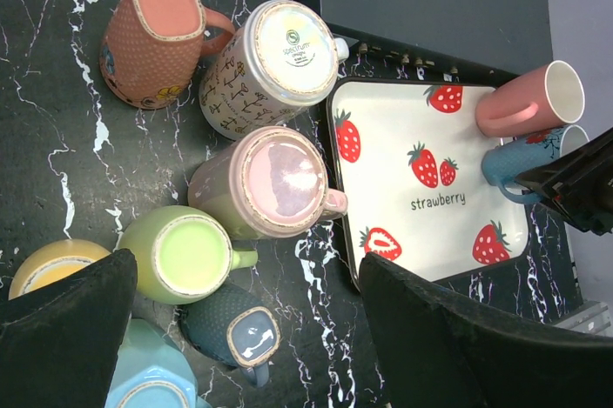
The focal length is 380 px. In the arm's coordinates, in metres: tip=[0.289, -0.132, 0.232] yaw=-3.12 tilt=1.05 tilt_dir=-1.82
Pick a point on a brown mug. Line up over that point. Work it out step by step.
Brown mug: pixel (152, 48)
Where the gripper would land: (173, 256)
Error right in the image ≈ -0.019 m
Error up in the image ≈ 0.147 m
Image right, in the arm's axes = (cos(yaw), sin(yaw)) = (cos(-3.12), sin(-3.12)) = (-1.000, -0.022)
Image up, in the arm's axes = (-sin(yaw), cos(yaw)) = (0.022, -1.000)
Move = error right × image right + error up × image up = -0.019 × (-1.000, -0.022) + 0.147 × (0.022, -1.000) = (0.022, -0.147) m
Target = tip + move = (0.289, -0.132) + (0.022, -0.147) = (0.311, -0.279) m
Length of the move = √(0.022² + (-0.147)²) = 0.149 m
Lined up before moving (within 0.02 m)? 0.149 ≥ 0.02, so no
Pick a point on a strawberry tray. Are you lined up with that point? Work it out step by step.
Strawberry tray: pixel (429, 217)
Where the gripper would land: (173, 256)
Error right in the image ≈ 0.363 m
Error up in the image ≈ 0.052 m
Image right, in the arm's axes = (cos(yaw), sin(yaw)) = (cos(-3.12), sin(-3.12)) = (-1.000, -0.022)
Image up, in the arm's axes = (-sin(yaw), cos(yaw)) = (0.022, -1.000)
Move = error right × image right + error up × image up = 0.363 × (-1.000, -0.022) + 0.052 × (0.022, -1.000) = (-0.362, -0.060) m
Target = tip + move = (0.289, -0.132) + (-0.362, -0.060) = (-0.073, -0.192) m
Length of the move = √((-0.362)² + (-0.060)²) = 0.367 m
Lined up (within 0.02 m)? 0.367 ≥ 0.02, so no
